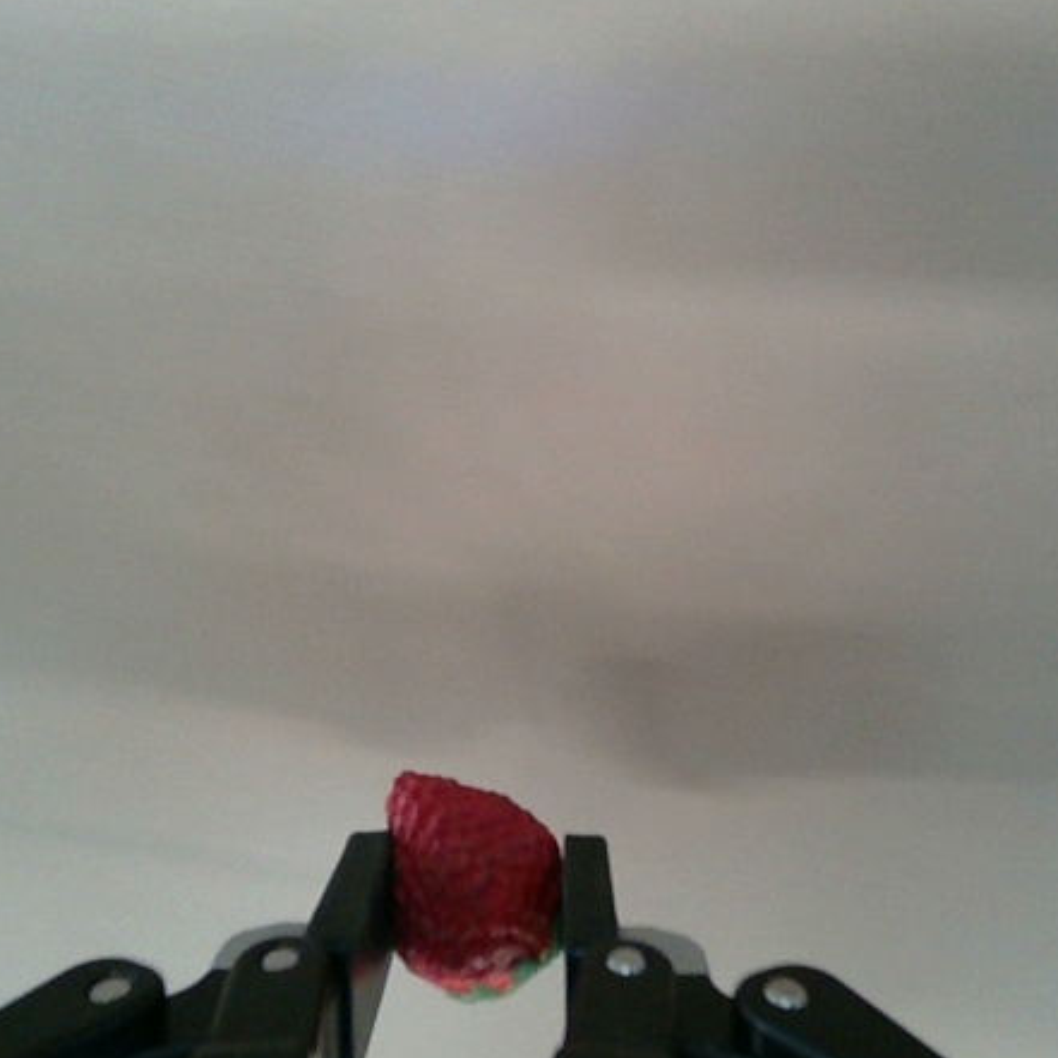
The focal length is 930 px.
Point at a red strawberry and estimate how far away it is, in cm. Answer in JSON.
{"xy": [476, 864], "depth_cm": 14.7}
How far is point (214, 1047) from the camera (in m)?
0.10
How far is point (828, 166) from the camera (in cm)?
15.0
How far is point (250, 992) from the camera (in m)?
0.11
